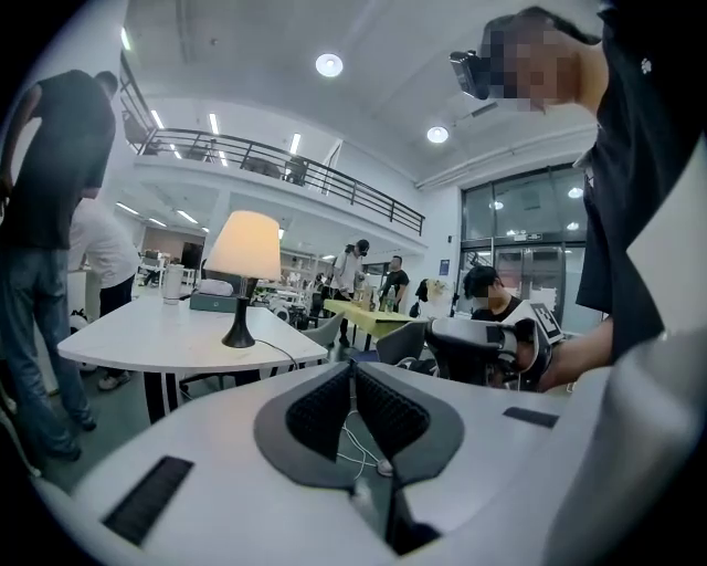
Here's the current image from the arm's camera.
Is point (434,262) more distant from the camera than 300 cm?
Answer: Yep
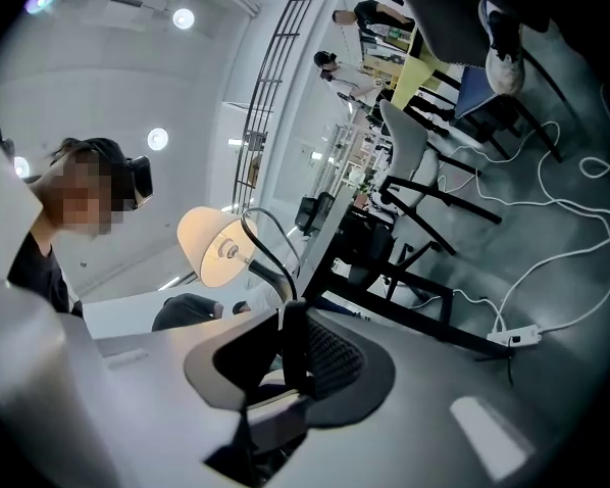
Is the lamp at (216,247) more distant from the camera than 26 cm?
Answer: Yep
